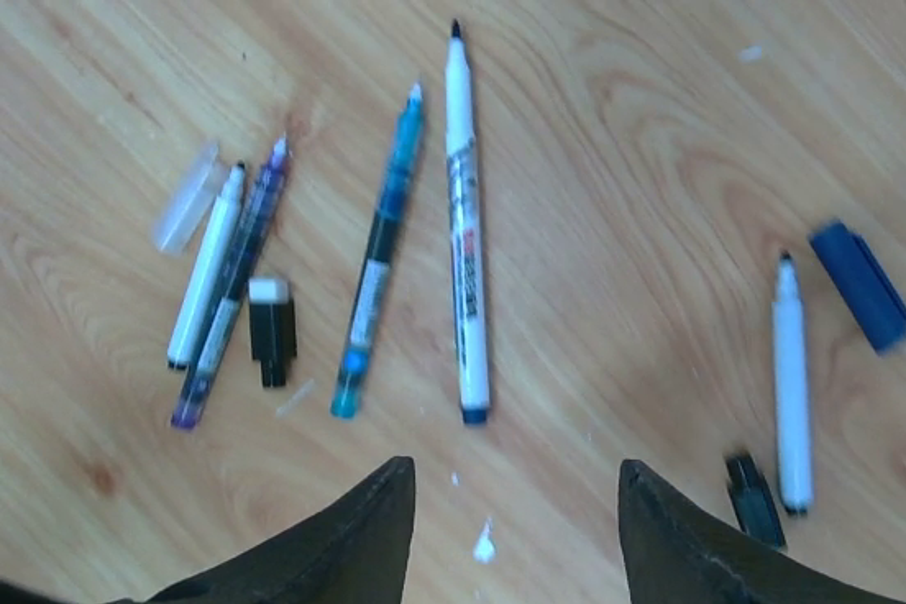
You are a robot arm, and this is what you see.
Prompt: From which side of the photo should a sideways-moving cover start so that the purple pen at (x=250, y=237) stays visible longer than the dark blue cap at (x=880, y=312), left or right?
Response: right

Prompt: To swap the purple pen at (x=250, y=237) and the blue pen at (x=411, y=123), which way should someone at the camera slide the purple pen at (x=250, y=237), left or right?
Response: right

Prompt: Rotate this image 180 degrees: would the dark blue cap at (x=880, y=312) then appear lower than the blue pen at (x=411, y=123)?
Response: no

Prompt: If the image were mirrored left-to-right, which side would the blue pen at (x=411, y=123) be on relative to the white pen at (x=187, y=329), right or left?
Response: left

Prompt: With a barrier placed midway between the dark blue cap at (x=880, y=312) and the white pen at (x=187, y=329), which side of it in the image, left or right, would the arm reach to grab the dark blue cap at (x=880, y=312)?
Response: right

